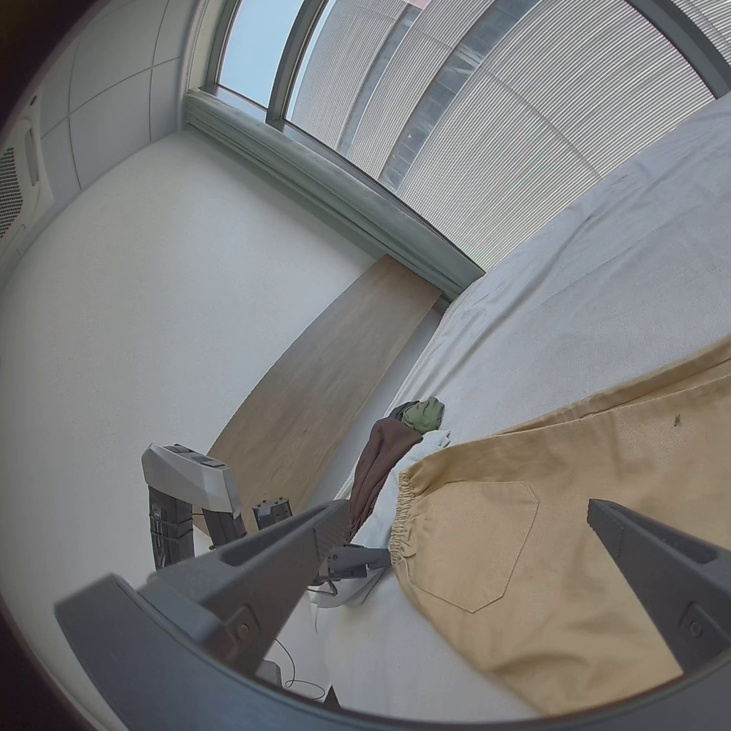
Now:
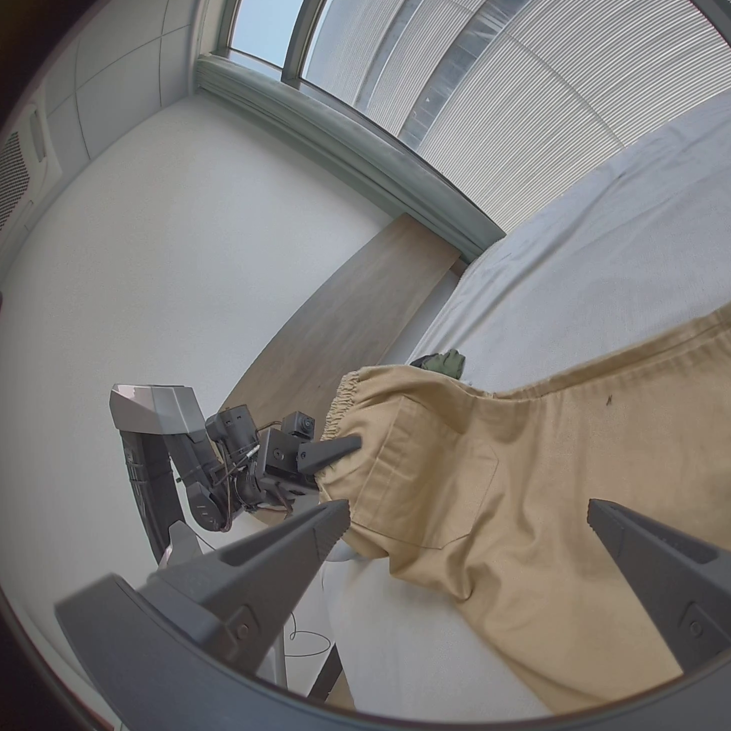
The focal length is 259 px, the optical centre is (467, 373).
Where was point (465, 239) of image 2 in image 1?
[445, 278]
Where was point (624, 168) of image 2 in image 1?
[592, 209]
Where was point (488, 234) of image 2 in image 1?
[468, 273]
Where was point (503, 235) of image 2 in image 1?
[482, 274]
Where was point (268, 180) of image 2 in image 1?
[253, 222]
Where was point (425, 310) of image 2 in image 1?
[409, 350]
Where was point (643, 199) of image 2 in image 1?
[607, 245]
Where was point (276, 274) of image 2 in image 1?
[261, 318]
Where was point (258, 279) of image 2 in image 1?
[243, 323]
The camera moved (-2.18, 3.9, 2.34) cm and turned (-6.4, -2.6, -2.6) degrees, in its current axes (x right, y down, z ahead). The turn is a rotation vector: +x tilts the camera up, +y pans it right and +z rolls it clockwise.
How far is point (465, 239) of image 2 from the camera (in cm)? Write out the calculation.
Same point in image 1: (445, 278)
Lens distortion: too large to triangulate
Depth ≈ 125.6 cm
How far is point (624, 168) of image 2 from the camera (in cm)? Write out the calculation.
Same point in image 1: (592, 209)
Lens distortion: too large to triangulate
Depth ≈ 48.9 cm
